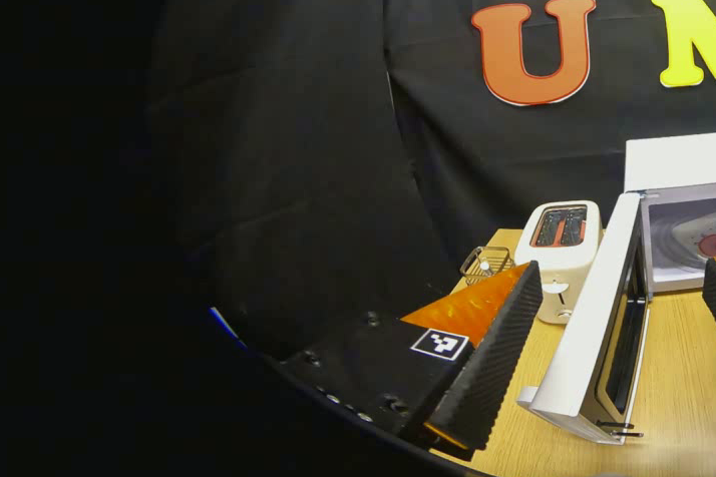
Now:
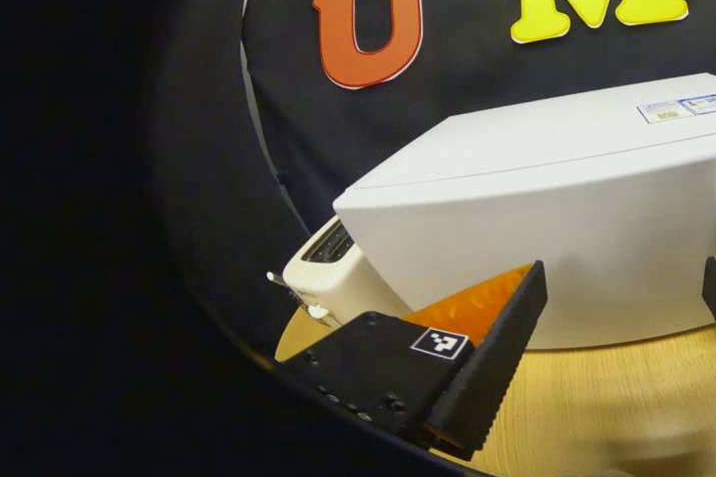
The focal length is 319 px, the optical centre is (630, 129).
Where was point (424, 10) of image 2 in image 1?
[590, 49]
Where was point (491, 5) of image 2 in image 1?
[643, 53]
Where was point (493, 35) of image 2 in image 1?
[644, 77]
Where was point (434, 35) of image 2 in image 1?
[595, 70]
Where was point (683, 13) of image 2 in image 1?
out of view
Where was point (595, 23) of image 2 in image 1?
out of view
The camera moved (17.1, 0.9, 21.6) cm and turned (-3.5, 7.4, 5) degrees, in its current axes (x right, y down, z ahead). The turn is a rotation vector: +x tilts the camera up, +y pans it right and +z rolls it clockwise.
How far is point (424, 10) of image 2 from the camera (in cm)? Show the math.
Match in image 1: (590, 49)
Lens distortion: too large to triangulate
Estimated depth ~ 45.9 cm
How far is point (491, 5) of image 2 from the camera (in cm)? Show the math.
Match in image 1: (643, 53)
Lens distortion: too large to triangulate
Estimated depth ~ 49.2 cm
